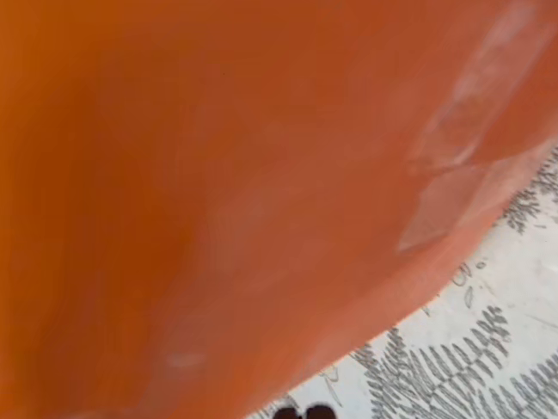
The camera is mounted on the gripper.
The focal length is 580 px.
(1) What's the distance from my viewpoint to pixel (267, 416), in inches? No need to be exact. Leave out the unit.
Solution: 12
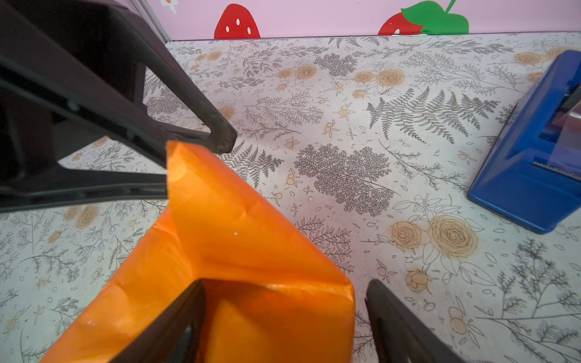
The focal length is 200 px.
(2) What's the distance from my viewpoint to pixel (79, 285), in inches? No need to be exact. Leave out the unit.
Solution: 10
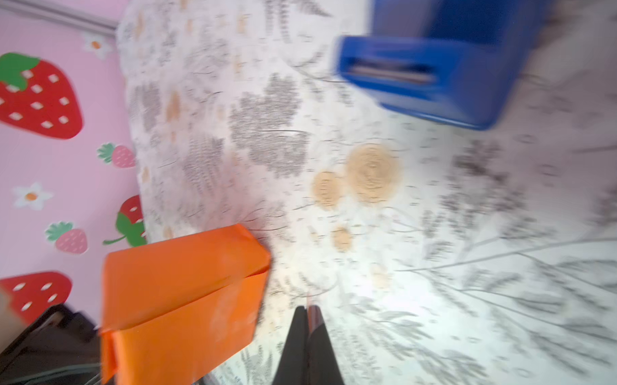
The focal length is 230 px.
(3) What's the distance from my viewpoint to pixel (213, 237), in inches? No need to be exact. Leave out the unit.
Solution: 10
